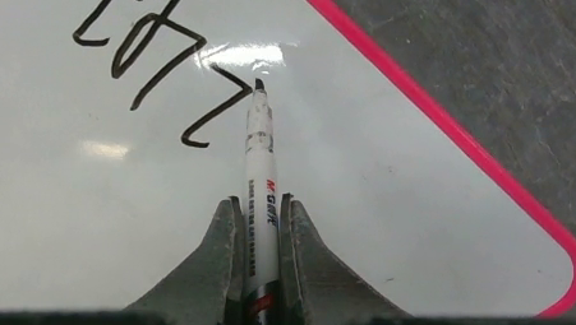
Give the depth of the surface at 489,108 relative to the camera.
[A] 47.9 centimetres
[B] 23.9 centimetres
[A]
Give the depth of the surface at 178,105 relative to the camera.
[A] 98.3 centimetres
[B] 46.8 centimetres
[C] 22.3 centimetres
[C]
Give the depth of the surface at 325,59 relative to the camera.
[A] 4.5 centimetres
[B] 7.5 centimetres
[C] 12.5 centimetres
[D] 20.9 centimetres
[D]
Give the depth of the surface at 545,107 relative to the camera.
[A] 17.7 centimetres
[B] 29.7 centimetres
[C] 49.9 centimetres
[C]
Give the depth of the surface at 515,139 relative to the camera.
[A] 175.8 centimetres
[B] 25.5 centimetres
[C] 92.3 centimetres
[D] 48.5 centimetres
[D]
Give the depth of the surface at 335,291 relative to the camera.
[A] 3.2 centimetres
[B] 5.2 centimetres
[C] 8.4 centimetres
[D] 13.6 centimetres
[C]
